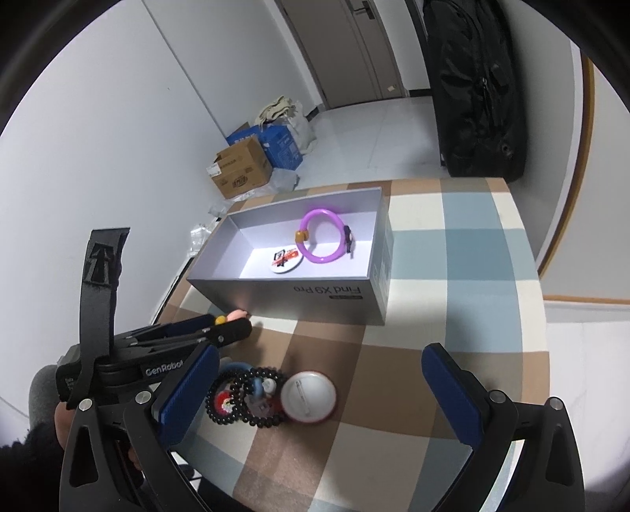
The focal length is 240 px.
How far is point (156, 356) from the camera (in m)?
0.114
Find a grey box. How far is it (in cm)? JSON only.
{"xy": [346, 290], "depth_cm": 15.4}
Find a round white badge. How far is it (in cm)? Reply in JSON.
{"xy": [309, 395], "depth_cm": 16.2}
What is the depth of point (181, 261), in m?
1.029
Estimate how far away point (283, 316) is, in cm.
21.8
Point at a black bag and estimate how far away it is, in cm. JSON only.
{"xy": [477, 95], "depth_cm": 24.0}
